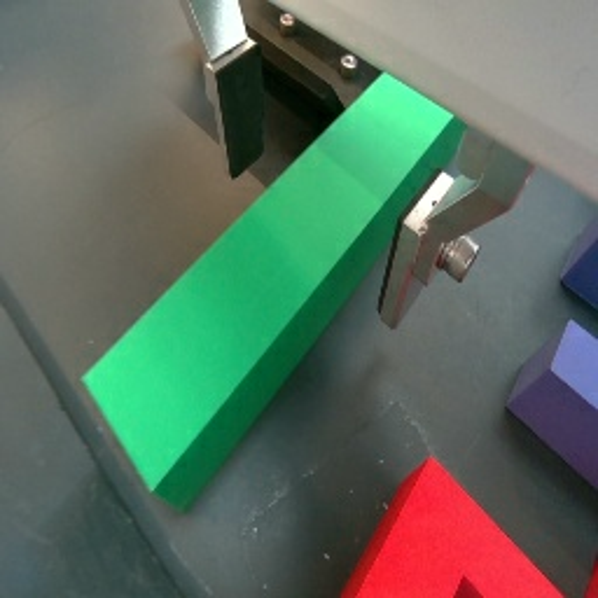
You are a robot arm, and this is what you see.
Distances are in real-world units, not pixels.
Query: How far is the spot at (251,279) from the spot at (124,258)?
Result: The distance of the spot at (251,279) from the spot at (124,258) is about 0.082 metres.
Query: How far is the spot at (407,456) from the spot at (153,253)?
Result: The distance of the spot at (407,456) from the spot at (153,253) is about 0.134 metres.
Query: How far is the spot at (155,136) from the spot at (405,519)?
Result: The distance of the spot at (155,136) from the spot at (405,519) is about 0.193 metres.
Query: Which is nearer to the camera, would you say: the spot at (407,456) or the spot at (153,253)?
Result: The nearer to the camera, of the spot at (407,456) and the spot at (153,253), is the spot at (407,456).
